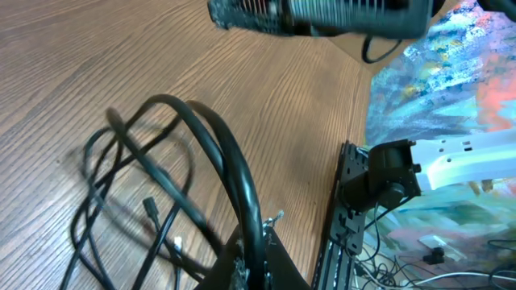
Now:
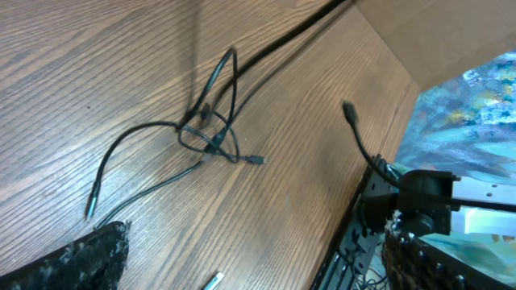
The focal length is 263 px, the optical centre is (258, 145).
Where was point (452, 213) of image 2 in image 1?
[416, 174]
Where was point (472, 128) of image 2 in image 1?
[426, 97]
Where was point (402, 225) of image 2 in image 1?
[378, 198]
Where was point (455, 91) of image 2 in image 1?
[402, 68]
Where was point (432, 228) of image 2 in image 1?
[404, 193]
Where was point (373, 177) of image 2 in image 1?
[346, 162]
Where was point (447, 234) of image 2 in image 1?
[419, 194]
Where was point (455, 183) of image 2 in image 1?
[412, 148]
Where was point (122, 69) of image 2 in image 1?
[85, 118]
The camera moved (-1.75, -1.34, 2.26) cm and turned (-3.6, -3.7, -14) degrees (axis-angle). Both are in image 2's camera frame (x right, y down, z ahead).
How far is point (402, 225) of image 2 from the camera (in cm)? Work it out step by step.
In image 1: (378, 198)
Lens distortion: small
With the camera's turn undone = (378, 198) rotated by (3.6, 3.7, 14) degrees = (382, 212)
Shift in x = 382 - 402 = -20 px
Pixels from centre = 382 - 258 = 124 px
Depth = (focal length * move right - pixels from centre * move ahead) / shift = (263 * (-1.75) - 124 * 2.26) / (-20) = (-460.25 - 280.24) / (-20) = -740.49 / (-20) = 37.0 cm
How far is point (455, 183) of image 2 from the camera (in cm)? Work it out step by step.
In image 1: (412, 148)
Lens distortion: small
With the camera's turn undone = (412, 148) rotated by (3.6, 3.7, 14) degrees = (431, 172)
Shift in x = 431 - 455 = -24 px
Pixels from centre = 431 - 258 = 173 px
Depth = (focal length * move right - pixels from centre * move ahead) / shift = (263 * (-1.75) - 173 * 2.26) / (-24) = (-460.25 - 390.98) / (-24) = -851.23 / (-24) = 35.5 cm
